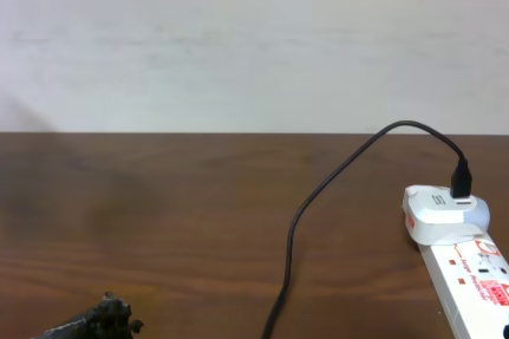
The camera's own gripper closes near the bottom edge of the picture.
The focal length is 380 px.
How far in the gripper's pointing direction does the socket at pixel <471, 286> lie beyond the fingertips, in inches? 6.6
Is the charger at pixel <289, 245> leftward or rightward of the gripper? left
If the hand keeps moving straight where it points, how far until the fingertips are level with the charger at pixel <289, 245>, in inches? 9.7
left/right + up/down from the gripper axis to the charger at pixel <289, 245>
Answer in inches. left by 0.8, then down by 5.1
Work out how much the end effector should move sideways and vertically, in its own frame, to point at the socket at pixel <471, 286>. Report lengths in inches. right by 5.0, then down by 4.6
